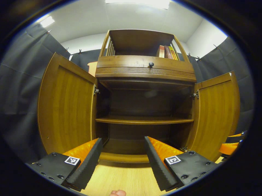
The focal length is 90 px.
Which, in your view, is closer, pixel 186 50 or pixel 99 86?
pixel 99 86

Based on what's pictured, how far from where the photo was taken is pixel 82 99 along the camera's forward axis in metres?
0.304

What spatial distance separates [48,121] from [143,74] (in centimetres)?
42.7

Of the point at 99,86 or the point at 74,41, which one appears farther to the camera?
the point at 74,41

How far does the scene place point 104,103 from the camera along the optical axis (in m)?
0.544

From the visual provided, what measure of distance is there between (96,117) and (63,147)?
0.254m

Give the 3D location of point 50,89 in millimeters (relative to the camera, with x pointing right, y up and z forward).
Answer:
(-202, 28, 152)

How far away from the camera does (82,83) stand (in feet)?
0.967

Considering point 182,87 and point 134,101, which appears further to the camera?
point 134,101

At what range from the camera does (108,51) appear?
0.594m

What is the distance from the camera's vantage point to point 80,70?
268mm

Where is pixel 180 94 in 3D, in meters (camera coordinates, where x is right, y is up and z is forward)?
(0.368, 0.030, 0.582)

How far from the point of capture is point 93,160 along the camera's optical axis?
81 millimetres

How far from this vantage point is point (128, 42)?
71.6cm

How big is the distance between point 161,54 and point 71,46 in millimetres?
2451

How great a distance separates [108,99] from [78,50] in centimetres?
120.6

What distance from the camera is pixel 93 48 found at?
3.473 ft

